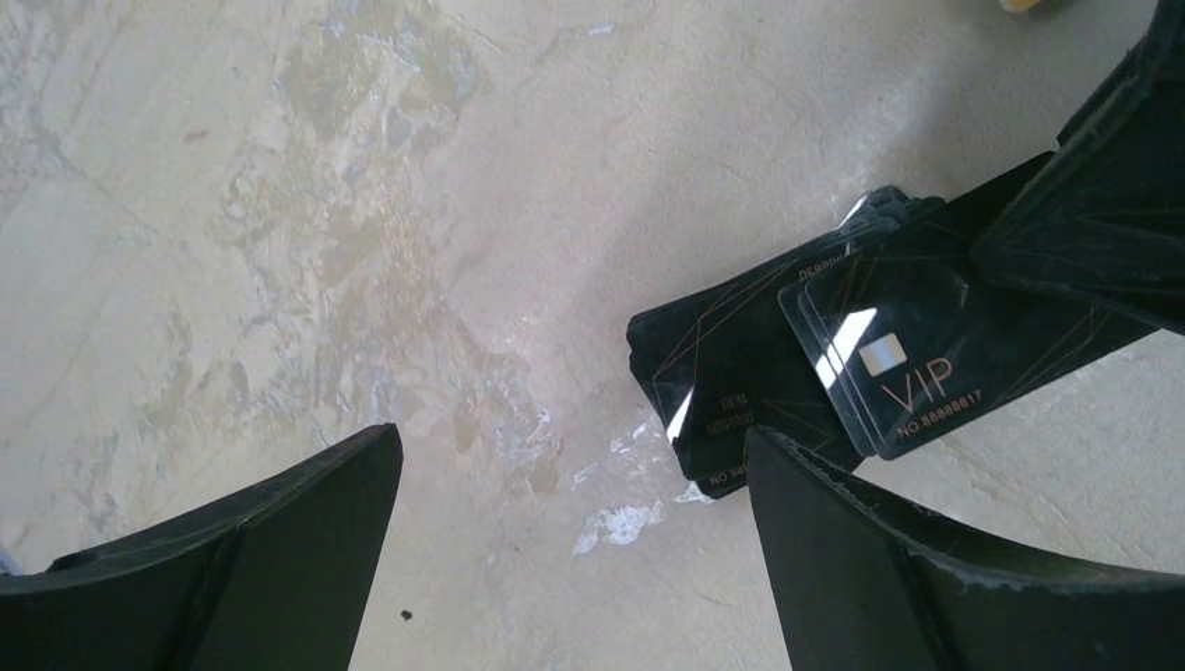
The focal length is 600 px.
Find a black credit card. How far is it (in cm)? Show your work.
Location: (939, 343)
Edges: (917, 221), (1011, 400)
Span in the image = sqrt((1011 - 917)**2 + (400 - 221)**2) = 202 px
Actual span ~ 5.5 cm
Depth = focal length * actual span / span in the image = 600 * 5.5 / 202 = 16.3 cm
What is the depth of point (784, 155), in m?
0.194
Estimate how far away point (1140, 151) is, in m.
0.104
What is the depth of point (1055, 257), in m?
0.133
